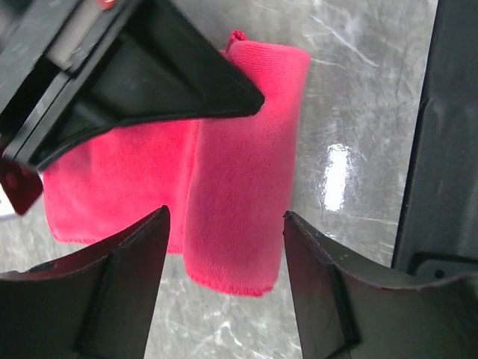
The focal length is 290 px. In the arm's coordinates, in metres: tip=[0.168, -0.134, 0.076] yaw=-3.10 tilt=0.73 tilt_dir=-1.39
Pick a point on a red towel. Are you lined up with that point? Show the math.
Red towel: at (221, 173)
Where the gripper would land, going straight down: (232, 207)
Error right in the image ≈ -0.007 m
Error up in the image ≈ 0.018 m
Image right, in the arm's axes = (cos(yaw), sin(yaw)) = (cos(-3.10), sin(-3.10)) = (-0.999, -0.042)
Image up, in the arm's axes = (-sin(yaw), cos(yaw)) = (0.042, -0.999)
Move = error right × image right + error up × image up = -0.007 × (-0.999, -0.042) + 0.018 × (0.042, -0.999) = (0.008, -0.018) m
New position = tip + move = (0.168, -0.134) + (0.008, -0.018) = (0.176, -0.152) m
Length of the move = √(0.008² + (-0.018)²) = 0.01970 m
Lined up (within 0.02 m)? 0.01970 < 0.02, so yes
